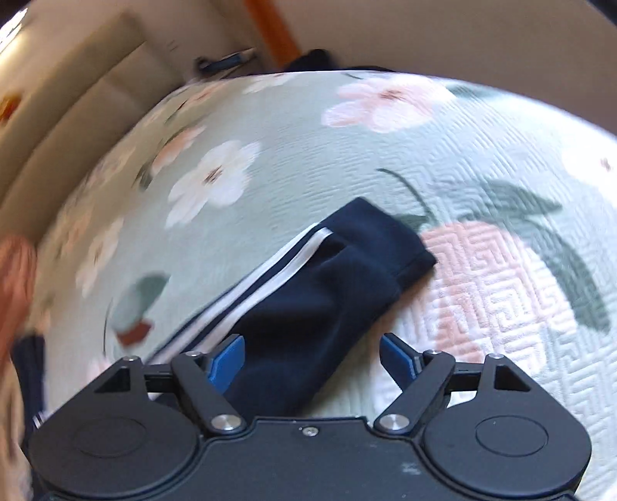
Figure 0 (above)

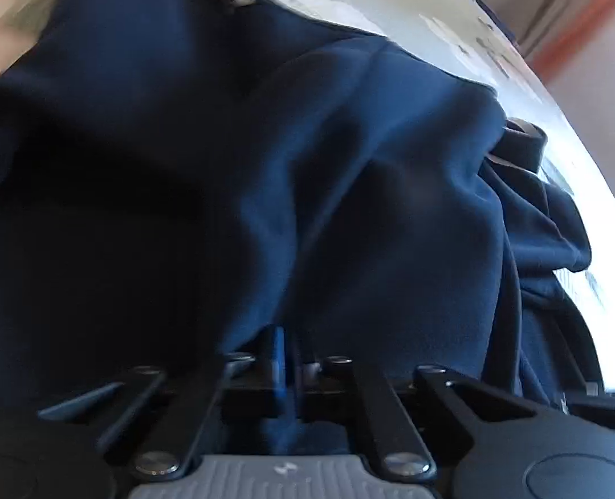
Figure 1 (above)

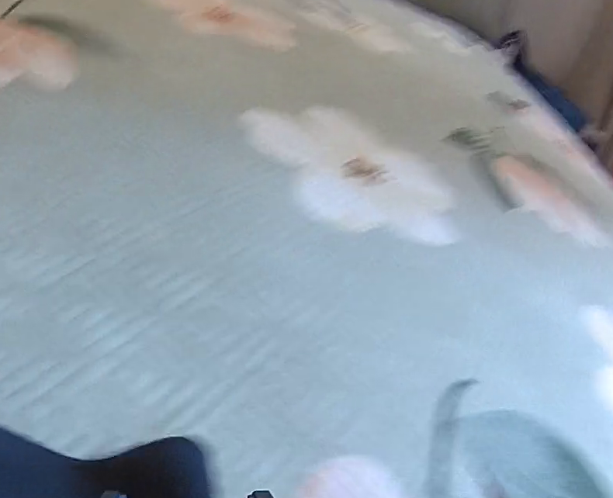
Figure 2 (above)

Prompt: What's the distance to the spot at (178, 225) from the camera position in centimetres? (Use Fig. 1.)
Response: Roughly 17.2 cm

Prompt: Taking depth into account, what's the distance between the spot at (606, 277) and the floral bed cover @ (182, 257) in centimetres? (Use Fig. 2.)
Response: Roughly 49.3 cm

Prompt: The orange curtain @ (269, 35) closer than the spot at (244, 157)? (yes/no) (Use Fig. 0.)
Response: No

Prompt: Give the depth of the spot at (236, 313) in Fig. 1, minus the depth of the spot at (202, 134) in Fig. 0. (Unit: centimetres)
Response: -46.1 cm

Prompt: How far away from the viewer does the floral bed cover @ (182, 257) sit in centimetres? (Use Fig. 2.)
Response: Roughly 31.1 cm

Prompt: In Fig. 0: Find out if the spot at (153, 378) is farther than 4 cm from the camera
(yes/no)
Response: Yes

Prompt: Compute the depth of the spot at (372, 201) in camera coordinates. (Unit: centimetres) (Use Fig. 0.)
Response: Roughly 29.5 cm

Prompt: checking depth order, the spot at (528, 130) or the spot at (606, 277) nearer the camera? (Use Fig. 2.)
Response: The spot at (606, 277)

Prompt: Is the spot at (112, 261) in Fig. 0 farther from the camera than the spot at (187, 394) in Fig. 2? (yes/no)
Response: Yes

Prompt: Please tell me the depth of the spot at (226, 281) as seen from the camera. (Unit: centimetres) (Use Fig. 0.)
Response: Roughly 31.3 cm

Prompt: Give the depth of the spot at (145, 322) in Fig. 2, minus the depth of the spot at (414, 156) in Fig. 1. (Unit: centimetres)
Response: 5.4 cm

